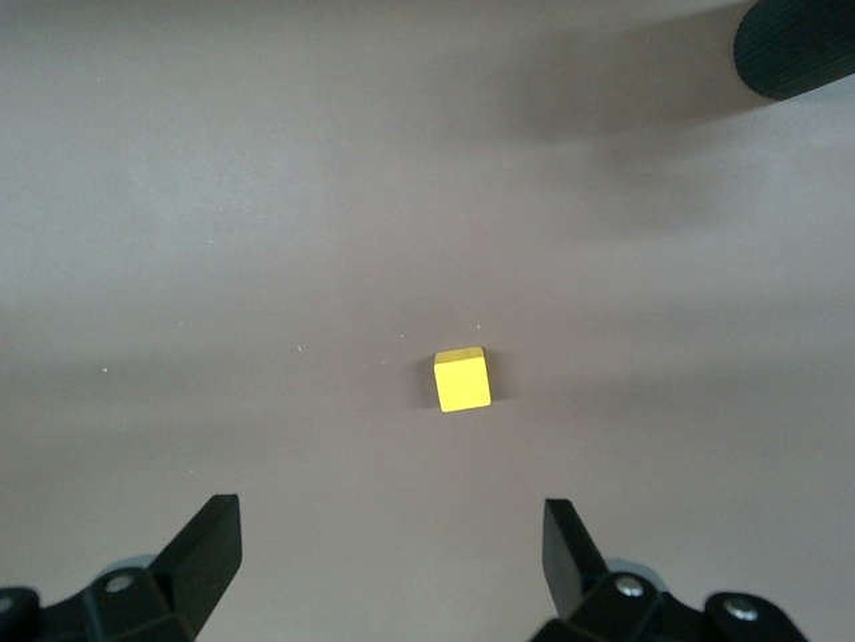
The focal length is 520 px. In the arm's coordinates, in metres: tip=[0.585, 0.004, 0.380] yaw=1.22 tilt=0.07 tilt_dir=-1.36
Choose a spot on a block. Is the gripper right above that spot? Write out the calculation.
Block: pixel (462, 380)
Going straight down, the gripper lands at: (436, 325)
Offset right in the picture: about 0.025 m
Offset up in the picture: about -0.045 m
Picture right, in the arm's axes = (cos(yaw), sin(yaw)) = (cos(1.22), sin(1.22)) = (0.344, 0.939)
Picture up, in the arm's axes = (-sin(yaw), cos(yaw)) = (-0.939, 0.344)
Move = offset right * picture right + offset up * picture up = 0.025 * (0.344, 0.939) + (-0.045) * (-0.939, 0.344) = (0.051, 0.008) m
New position = tip + move = (0.585, 0.004) + (0.051, 0.008) = (0.636, 0.012) m
Length of the move = sqrt(0.051^2 + 0.008^2) = 0.052 m
Lined up (within 0.02 m)? 0.052 >= 0.02, so no
